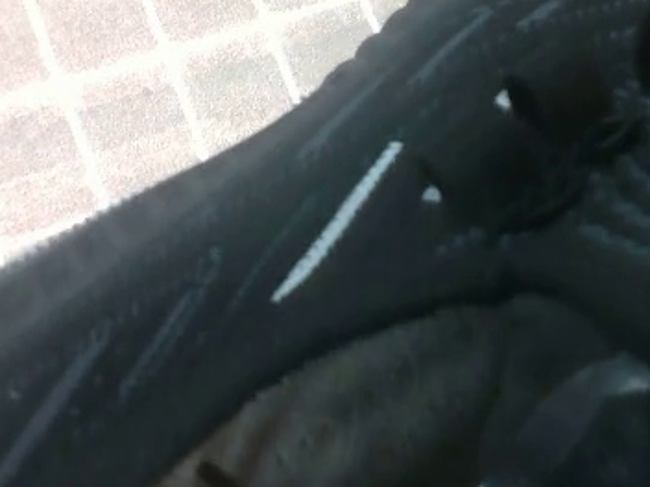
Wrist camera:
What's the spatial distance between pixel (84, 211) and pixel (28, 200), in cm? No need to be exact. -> 2cm
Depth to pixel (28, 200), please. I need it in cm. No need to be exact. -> 39cm
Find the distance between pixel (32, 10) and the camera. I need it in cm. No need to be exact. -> 40cm
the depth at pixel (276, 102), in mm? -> 411mm
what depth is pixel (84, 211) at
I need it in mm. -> 395mm
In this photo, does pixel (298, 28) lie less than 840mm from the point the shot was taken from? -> yes
